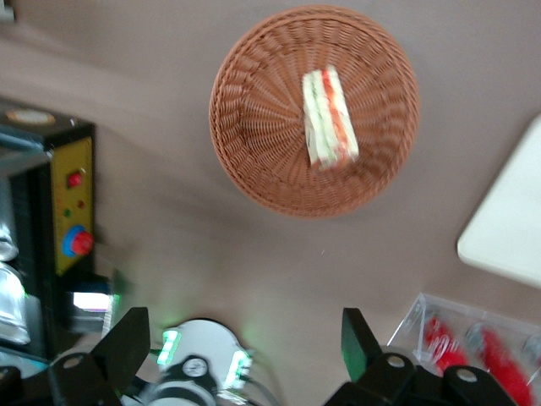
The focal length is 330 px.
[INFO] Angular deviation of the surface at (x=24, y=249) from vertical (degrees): 82 deg
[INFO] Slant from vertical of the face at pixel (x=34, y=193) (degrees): 43 deg
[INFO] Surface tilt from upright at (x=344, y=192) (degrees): 37 deg
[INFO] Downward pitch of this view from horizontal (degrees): 65 deg
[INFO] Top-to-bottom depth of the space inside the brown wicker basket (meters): 0.046m
